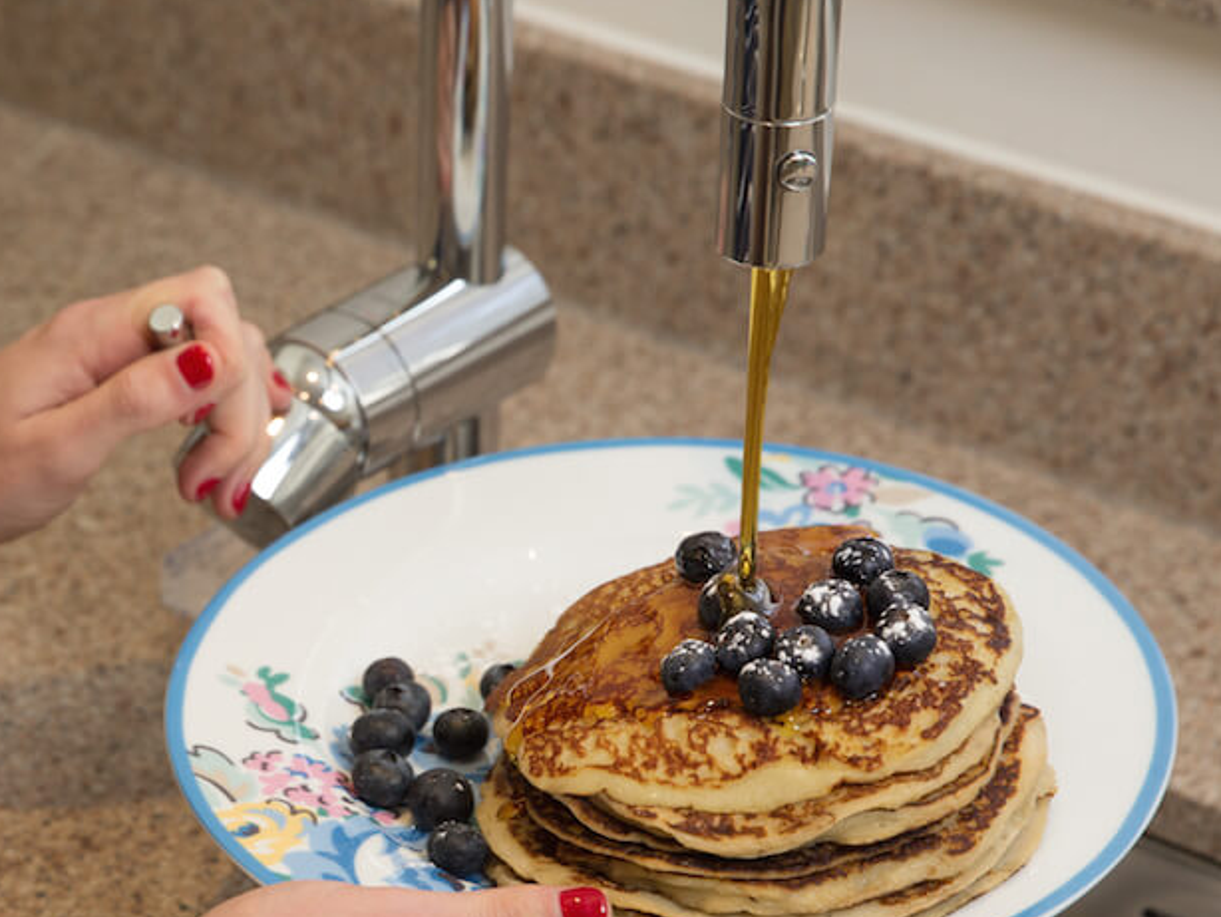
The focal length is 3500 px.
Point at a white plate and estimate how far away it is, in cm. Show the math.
Location: (510, 589)
Edge pixels: (181, 653), (1170, 719)
Apparent span = sqrt((1170 - 181)^2 + (719 - 653)^2) = 991 px
True span: about 28.9 cm
Depth = focal length * true span / apparent span = 3500 * 28.9 / 991 = 102.1 cm
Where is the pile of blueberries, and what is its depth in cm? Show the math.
Location: (806, 643)
Edge pixels: (663, 657), (933, 621)
Apparent span = sqrt((933 - 663)^2 + (657 - 621)^2) = 272 px
True span: about 7.3 cm
Depth = focal length * true span / apparent span = 3500 * 7.3 / 272 = 93.9 cm
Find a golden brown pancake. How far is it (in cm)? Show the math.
Location: (776, 780)
Edge pixels: (490, 780), (1046, 766)
Apparent span = sqrt((1046 - 490)^2 + (780 - 766)^2) = 556 px
True span: about 14.8 cm
Depth = focal length * true span / apparent span = 3500 * 14.8 / 556 = 93.2 cm
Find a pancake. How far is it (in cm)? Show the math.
Location: (808, 890)
Edge pixels: (518, 876), (1023, 828)
Apparent span = sqrt((1023 - 518)^2 + (876 - 828)^2) = 507 px
True span: about 13.3 cm
Depth = focal length * true span / apparent span = 3500 * 13.3 / 507 = 91.8 cm
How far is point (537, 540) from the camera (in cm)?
107.6
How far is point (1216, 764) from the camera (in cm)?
108.5
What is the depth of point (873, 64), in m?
1.258
